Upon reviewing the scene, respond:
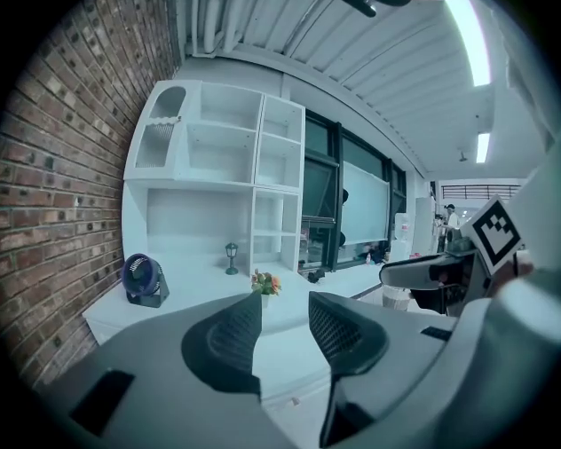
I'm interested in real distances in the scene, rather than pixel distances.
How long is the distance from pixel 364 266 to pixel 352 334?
2.458 metres

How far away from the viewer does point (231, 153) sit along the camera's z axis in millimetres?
861

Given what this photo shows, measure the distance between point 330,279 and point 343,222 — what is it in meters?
0.842

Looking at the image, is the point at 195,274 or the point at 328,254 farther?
the point at 328,254

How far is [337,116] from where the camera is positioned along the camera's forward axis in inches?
60.74

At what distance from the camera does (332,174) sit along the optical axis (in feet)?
5.643

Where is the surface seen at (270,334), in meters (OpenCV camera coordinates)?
(-0.045, 0.451, 0.462)

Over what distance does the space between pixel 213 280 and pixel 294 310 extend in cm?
44.8

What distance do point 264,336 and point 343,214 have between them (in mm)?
1780

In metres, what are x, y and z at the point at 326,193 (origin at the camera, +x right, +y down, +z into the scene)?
(0.628, -0.424, 1.773)

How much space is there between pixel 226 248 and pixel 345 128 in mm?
2385

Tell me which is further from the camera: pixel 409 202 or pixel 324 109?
pixel 409 202

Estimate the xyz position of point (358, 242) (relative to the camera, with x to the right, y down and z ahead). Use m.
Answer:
(1.284, 0.301, 2.028)

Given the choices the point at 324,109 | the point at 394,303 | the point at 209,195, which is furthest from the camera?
the point at 324,109

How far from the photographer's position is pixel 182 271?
0.691 metres

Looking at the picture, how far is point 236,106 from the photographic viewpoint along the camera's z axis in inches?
29.97

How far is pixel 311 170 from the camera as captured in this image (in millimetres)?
1610

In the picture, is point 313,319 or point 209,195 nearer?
point 313,319

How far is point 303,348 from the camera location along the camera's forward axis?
0.393 m

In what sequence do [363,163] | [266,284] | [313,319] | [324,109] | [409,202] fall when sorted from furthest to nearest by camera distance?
[409,202] → [363,163] → [324,109] → [266,284] → [313,319]

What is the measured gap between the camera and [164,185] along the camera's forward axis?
64.9cm

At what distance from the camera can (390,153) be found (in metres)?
2.177

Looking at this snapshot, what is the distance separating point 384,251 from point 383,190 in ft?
4.139
